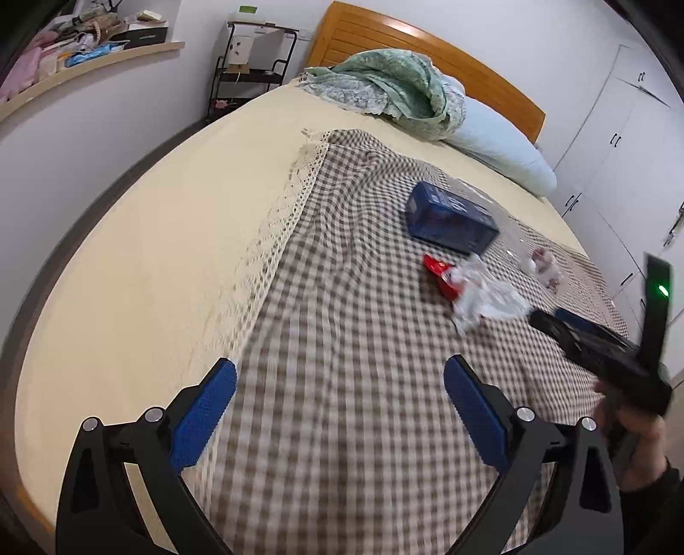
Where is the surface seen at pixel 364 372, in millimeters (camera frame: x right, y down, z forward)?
(20, 67, 200)

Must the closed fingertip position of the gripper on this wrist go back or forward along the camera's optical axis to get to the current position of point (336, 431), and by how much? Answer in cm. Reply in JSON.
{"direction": "forward", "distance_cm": 3.2}

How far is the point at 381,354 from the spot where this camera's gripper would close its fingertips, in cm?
9.5

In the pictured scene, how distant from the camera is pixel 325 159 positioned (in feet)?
1.15

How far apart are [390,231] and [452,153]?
84.5 cm

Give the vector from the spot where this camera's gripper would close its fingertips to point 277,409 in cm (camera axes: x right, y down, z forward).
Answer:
(-4.0, 4.5, 2.7)

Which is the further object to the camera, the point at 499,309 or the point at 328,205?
the point at 328,205

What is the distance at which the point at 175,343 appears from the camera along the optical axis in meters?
0.17

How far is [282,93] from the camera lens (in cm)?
71.7

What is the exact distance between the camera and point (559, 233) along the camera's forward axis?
2.871 ft

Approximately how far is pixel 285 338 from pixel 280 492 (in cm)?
11.3

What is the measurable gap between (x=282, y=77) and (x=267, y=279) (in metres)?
1.62

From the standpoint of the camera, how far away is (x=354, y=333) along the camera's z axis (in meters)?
0.22

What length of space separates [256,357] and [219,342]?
3.0 centimetres

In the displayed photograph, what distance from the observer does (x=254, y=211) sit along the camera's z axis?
11.07 inches

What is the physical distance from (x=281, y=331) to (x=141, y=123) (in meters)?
1.22

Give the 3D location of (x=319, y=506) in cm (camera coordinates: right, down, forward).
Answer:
(-1.2, 13.9, 12.4)

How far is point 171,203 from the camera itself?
0.816 ft

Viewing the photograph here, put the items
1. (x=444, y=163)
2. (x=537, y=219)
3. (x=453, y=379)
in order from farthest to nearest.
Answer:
(x=537, y=219) → (x=444, y=163) → (x=453, y=379)

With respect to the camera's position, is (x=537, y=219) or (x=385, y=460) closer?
(x=385, y=460)

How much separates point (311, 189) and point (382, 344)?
0.721 feet

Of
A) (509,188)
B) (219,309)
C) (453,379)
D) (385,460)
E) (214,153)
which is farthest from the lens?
(509,188)

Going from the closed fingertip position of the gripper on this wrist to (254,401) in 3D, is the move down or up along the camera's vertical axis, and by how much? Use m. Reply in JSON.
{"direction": "down", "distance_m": 0.040}

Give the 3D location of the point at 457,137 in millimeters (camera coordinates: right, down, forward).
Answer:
(526, -670, 944)

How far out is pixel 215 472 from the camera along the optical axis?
4.61 inches

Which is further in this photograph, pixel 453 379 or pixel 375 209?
pixel 375 209

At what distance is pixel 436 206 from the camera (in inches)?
11.71
